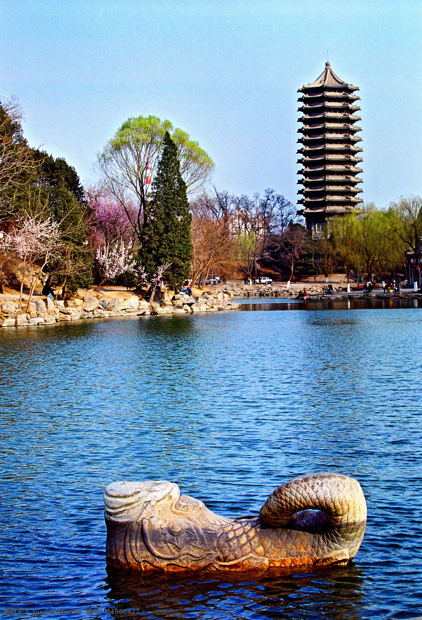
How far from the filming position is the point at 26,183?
121 feet

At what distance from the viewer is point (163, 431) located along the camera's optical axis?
11.3 meters

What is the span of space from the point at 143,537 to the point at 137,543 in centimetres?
8

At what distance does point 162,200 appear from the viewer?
48750 millimetres

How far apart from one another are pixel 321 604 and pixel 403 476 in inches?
140

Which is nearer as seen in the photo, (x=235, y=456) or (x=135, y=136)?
(x=235, y=456)

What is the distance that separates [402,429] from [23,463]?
6013 millimetres

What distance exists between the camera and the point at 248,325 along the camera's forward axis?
35938 mm

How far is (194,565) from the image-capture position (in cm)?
550

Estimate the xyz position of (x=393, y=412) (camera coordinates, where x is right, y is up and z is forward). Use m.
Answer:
(3.40, -1.92, 12.25)

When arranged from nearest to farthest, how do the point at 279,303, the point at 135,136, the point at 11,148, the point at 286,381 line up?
the point at 286,381 → the point at 11,148 → the point at 135,136 → the point at 279,303

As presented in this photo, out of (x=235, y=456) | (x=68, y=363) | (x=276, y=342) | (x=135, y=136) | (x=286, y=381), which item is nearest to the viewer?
(x=235, y=456)

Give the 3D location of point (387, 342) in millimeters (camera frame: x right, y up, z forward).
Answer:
(6696, -1246, 24891)

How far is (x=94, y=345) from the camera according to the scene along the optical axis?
25391 millimetres

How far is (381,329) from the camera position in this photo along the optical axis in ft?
99.9

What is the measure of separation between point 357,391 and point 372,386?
0.74 metres

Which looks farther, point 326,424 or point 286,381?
point 286,381

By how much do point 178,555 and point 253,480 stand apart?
9.62 feet

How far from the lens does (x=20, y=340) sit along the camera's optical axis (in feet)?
88.0

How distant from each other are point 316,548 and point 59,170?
46.0 meters

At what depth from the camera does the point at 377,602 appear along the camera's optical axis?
520cm

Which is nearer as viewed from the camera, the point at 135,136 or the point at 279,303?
the point at 135,136

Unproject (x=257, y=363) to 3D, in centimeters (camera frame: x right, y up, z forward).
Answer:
(144, -164, 2023)
